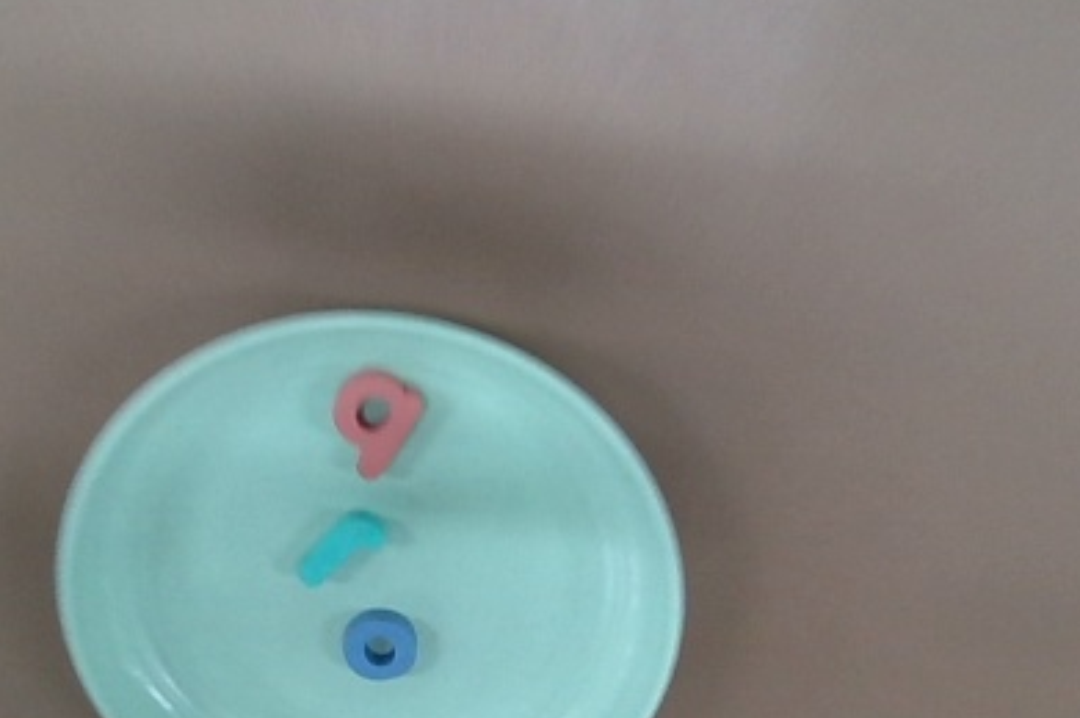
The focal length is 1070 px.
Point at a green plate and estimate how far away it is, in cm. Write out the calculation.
Pixel: (531, 561)
Edges: (59, 586), (680, 586)
Size in the image = 680 - 59 = 621 px
True size ≈ 19.7 cm
Distance = focal length × true size / size in the image = 1070 × 19.7 / 621 = 33.9 cm
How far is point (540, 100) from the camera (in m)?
0.310
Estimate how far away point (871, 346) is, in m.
0.332
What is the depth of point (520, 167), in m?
0.316
